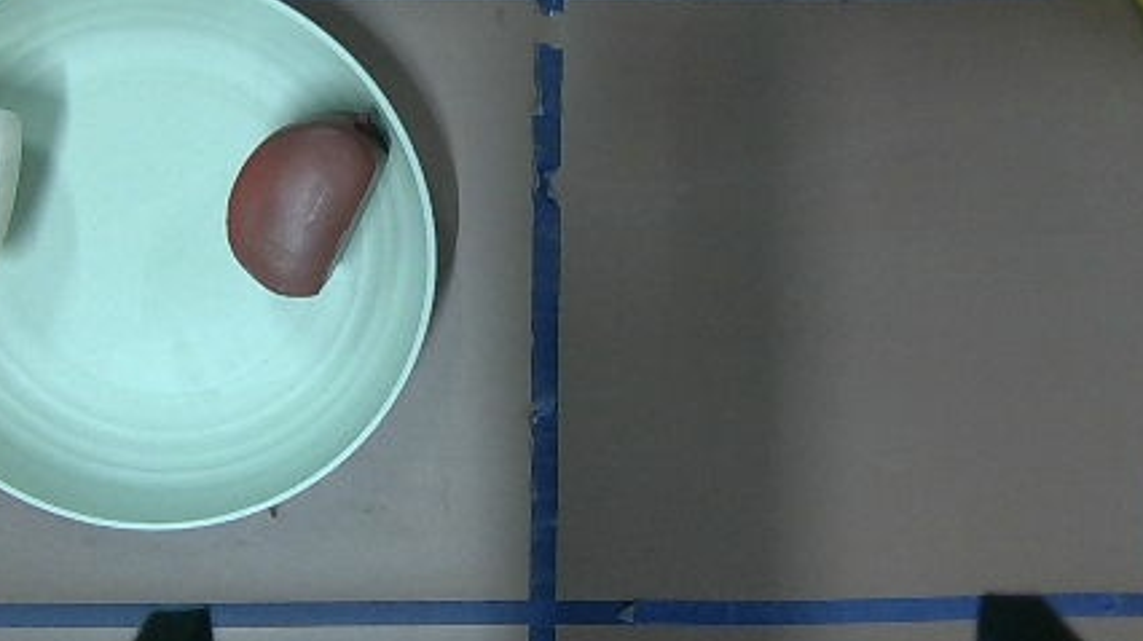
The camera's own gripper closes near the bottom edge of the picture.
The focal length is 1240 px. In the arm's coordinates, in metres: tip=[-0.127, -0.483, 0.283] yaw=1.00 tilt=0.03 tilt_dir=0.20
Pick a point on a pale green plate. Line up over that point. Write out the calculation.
Pale green plate: at (116, 376)
Where the gripper would land: (516, 244)
Offset right in the image ≈ -0.146 m
Offset up in the image ≈ -0.045 m
Image right, in the arm's axes = (cos(yaw), sin(yaw)) = (cos(1.00), sin(1.00)) = (0.540, 0.841)
Image up, in the arm's axes = (-sin(yaw), cos(yaw)) = (-0.841, 0.540)
Move = offset right * image right + offset up * image up = -0.146 * (0.540, 0.841) + (-0.045) * (-0.841, 0.540) = (-0.041, -0.147) m
Goal = tip + move = (-0.127, -0.483) + (-0.041, -0.147) = (-0.168, -0.630) m
Length of the move = sqrt((-0.041)^2 + (-0.147)^2) = 0.153 m
Lined up before the move (within 0.02 m)? 0.153 >= 0.02, so no
